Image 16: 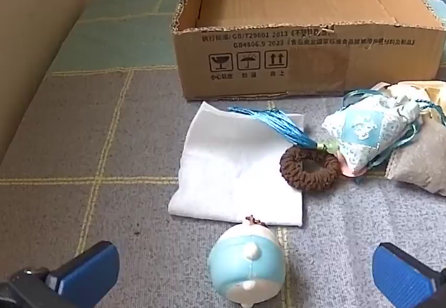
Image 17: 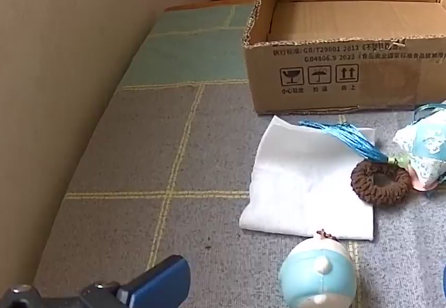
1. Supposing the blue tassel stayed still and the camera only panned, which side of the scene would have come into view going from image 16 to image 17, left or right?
left
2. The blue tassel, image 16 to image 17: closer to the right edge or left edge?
right edge
